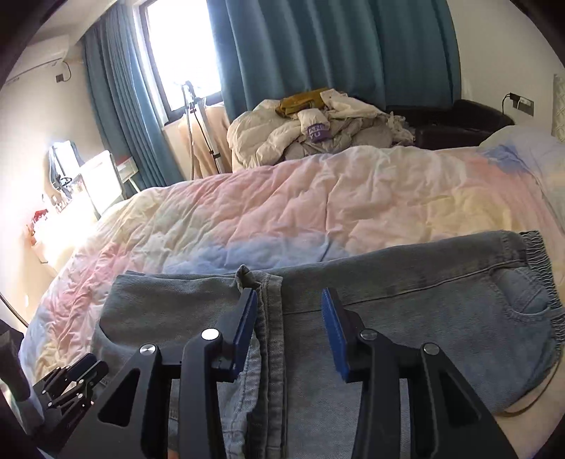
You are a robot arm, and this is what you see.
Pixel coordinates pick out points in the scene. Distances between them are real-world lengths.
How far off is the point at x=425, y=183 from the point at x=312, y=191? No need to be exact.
255 millimeters.
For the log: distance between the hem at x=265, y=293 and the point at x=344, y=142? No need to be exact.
865 millimeters.
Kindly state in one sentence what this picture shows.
The picture shows black robotic grippers positioned over a pair of dark grey jeans spread out on a bed in a curtained room.
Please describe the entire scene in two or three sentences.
A pair of dark grey denim jeans lies on a bed with a pastel multicoloured cover, with one leg partly folded, and black gripper fingers are visible in the foreground. Behind the bed are a pile of crumpled fabric, a tripod-like stand, blue curtains and a bright window. Part of another black mechanical device is visible at the left edge.
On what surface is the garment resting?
A bed with a pastel cover
